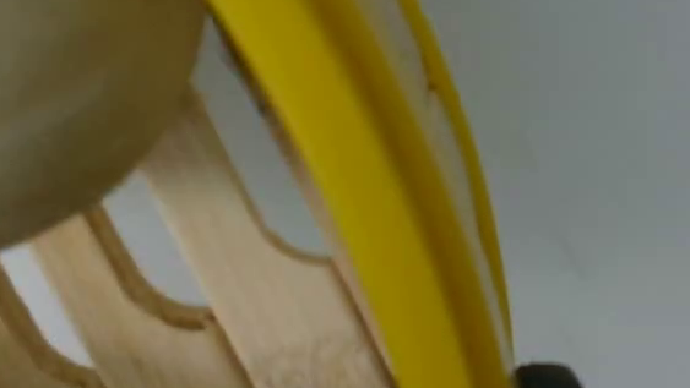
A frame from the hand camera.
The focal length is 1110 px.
Q: depth from camera for the spot at pixel (525,48)
Tell me briefly.
A: The spot at pixel (525,48) lies at roughly 11.4 inches from the camera.
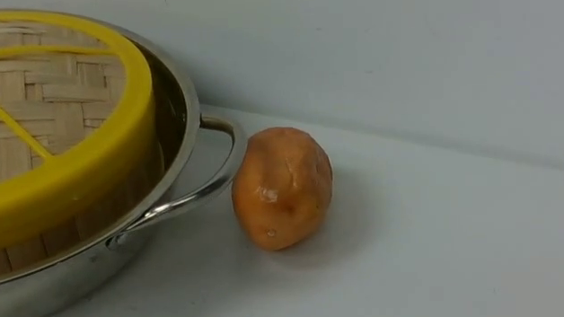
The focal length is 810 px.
Q: depth from camera for the spot at pixel (502,255)
Tell me briefly.
A: The spot at pixel (502,255) lies at roughly 18.8 inches from the camera.
